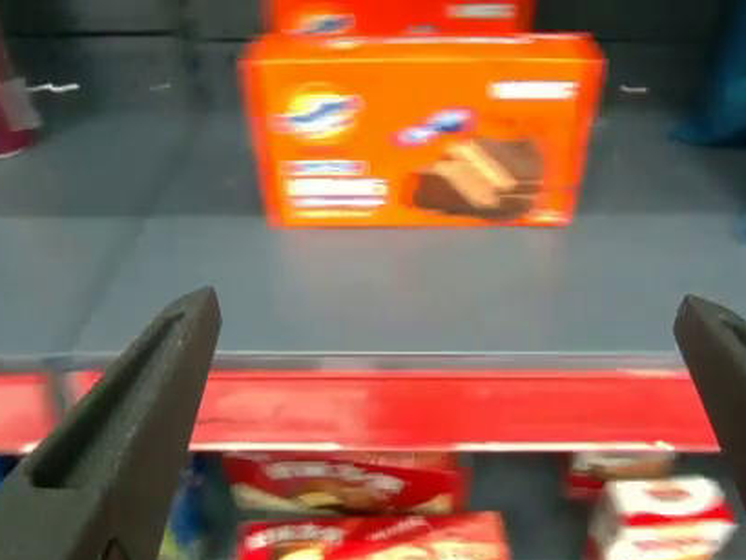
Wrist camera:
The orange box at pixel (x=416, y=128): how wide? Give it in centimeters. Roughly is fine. 10 centimeters or so.
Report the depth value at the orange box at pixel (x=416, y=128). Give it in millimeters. Looks like 321 millimeters.
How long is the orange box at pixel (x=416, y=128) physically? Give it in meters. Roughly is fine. Best guess, 0.18 meters.
